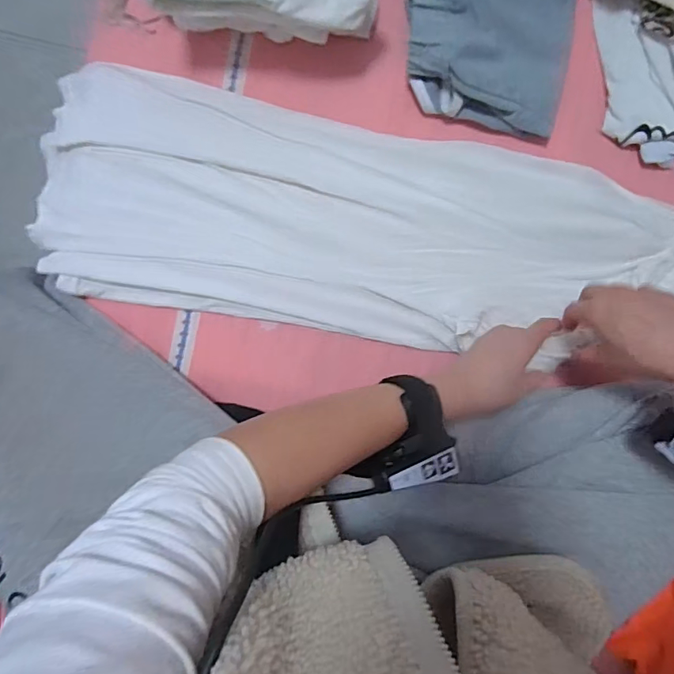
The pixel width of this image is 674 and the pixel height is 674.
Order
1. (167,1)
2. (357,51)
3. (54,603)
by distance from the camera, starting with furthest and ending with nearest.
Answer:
(357,51)
(167,1)
(54,603)

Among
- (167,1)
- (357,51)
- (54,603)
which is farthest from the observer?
(357,51)

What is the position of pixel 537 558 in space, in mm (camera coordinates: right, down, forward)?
(165, 179, 373)

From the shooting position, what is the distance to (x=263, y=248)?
503 mm

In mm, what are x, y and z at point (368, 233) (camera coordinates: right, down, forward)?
(36, -110, 491)

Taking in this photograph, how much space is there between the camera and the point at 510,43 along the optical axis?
0.450 m

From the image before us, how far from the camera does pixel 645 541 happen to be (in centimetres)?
37.8

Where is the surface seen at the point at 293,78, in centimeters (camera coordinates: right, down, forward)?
(-4.3, -27.1, 49.3)

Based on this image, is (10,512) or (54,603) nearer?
(54,603)

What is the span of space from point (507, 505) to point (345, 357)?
222mm

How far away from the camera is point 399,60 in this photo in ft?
1.578

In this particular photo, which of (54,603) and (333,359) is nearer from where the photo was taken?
(54,603)

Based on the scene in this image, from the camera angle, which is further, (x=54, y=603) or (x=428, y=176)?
(x=428, y=176)

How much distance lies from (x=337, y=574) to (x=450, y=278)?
1.033 feet

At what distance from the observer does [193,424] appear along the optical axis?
456mm

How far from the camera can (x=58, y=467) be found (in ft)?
1.417

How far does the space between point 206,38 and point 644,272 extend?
0.516m

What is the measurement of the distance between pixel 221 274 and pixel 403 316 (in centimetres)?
19.4

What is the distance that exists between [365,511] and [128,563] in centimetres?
22.4

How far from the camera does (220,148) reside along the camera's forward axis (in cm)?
49.4

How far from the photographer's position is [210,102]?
1.609 ft

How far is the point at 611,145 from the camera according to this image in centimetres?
47.7

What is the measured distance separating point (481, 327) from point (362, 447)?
215 mm
